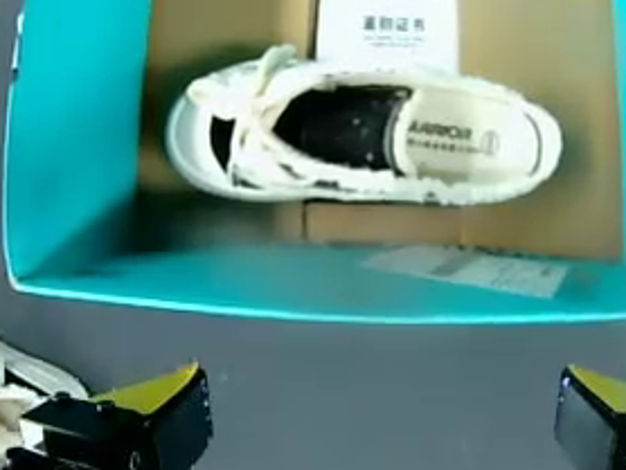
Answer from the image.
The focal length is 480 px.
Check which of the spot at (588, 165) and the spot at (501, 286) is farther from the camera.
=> the spot at (588, 165)
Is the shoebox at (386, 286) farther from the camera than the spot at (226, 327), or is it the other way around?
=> the spot at (226, 327)
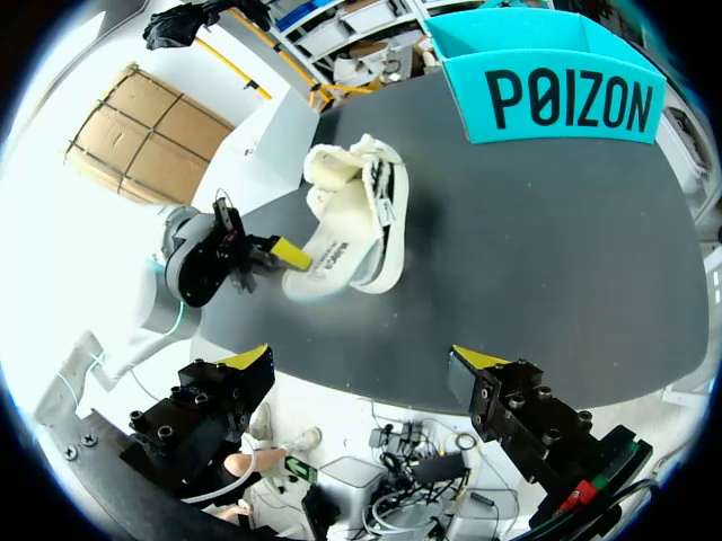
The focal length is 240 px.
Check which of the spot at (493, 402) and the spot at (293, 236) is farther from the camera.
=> the spot at (293, 236)
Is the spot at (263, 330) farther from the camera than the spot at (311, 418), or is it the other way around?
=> the spot at (311, 418)
